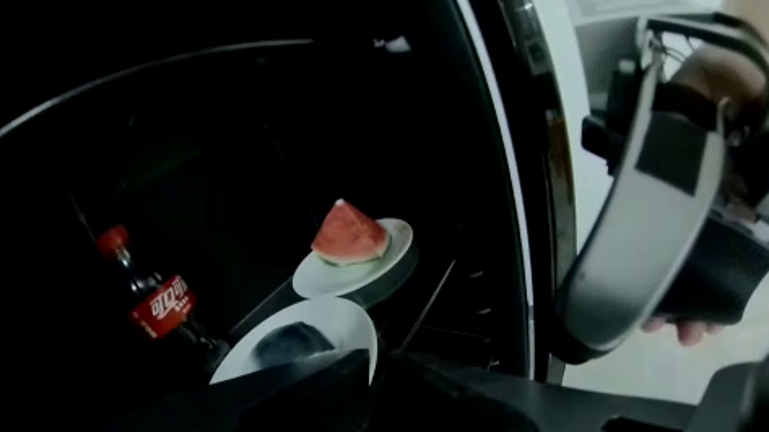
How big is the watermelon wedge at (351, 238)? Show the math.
Actual size ~ 6.4 cm
Edge pixels: (336, 264), (366, 214)
Size in pixels = sqrt((366 - 336)**2 + (264 - 214)**2) = 58 px
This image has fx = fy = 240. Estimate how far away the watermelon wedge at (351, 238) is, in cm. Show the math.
Distance from the camera = focal length * actual size / size in pixels = 240 * 6.4 / 58 = 26.5 cm
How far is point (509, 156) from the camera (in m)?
0.23
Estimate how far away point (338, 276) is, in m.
0.25
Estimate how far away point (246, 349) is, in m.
0.19
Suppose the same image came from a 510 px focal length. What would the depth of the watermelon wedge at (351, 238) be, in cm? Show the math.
Distance from the camera = focal length * actual size / size in pixels = 510 * 6.4 / 58 = 56.3 cm
